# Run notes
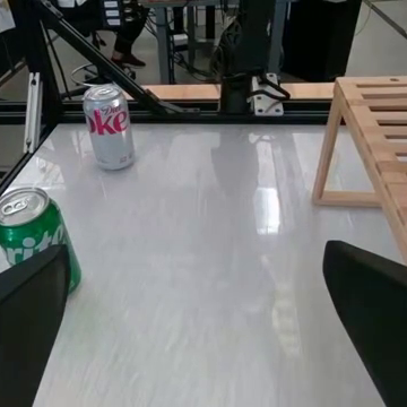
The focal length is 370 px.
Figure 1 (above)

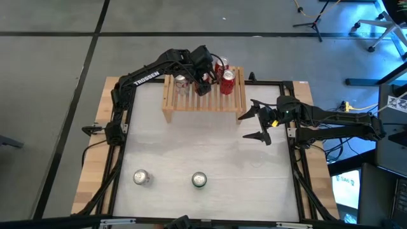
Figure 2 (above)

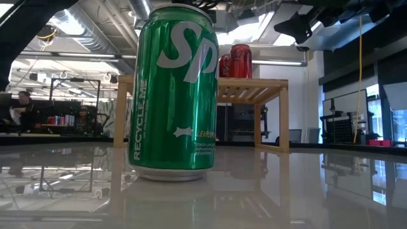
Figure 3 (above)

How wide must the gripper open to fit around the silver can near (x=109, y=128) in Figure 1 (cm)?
~6.4 cm

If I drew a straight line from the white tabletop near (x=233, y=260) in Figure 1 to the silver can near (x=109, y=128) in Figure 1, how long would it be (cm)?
~27.1 cm

